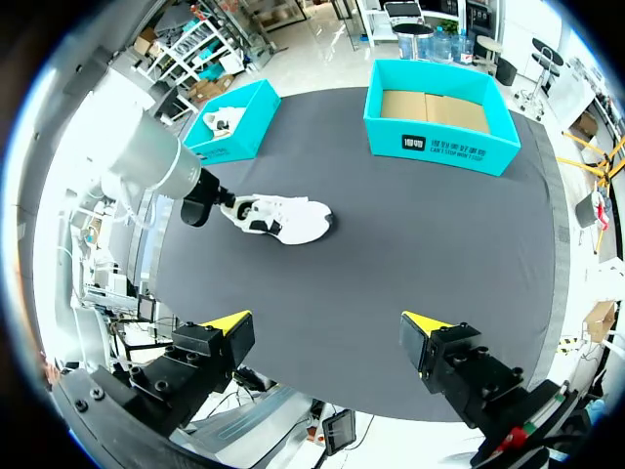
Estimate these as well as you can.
Can you tell how far the point at column 321, row 240 is from the camera in millimetres? Roughly is fine. Write numbers in words.
Five hundred one millimetres

How far is the point at column 249, row 301 located from the point at column 321, row 240 in millimetres? Roughly is fine. Write numbers in words.
Two hundred sixty-nine millimetres

Camera-to-point at column 205, row 188 range in millimetres? Roughly is fine. Write numbers in words.
Three hundred forty-eight millimetres

I need to know which of the point at column 435, row 402 and the point at column 314, row 106 is farther from the camera.
The point at column 314, row 106

Please tell me the depth of the point at column 500, row 226 as seen from the camera. Use millimetres. Roughly is fine. Write numbers in words.
Three hundred sixty-nine millimetres

